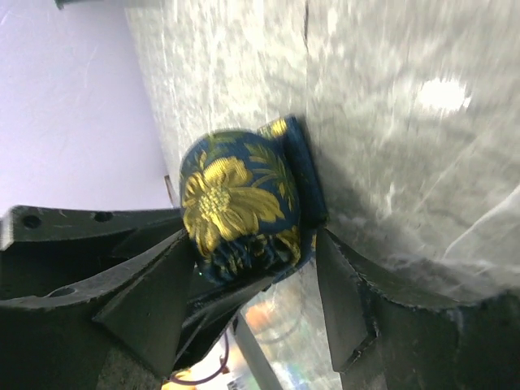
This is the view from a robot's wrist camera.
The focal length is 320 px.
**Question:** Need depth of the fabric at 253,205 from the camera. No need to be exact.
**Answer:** 13 centimetres.

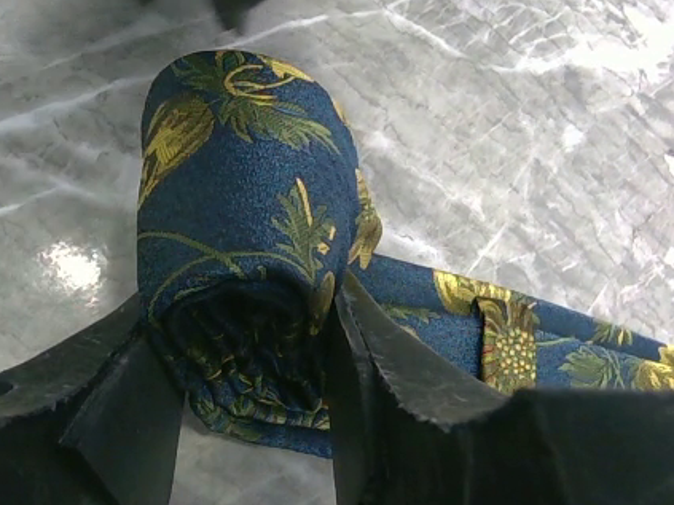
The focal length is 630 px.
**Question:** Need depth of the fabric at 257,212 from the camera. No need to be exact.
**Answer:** 10 centimetres.

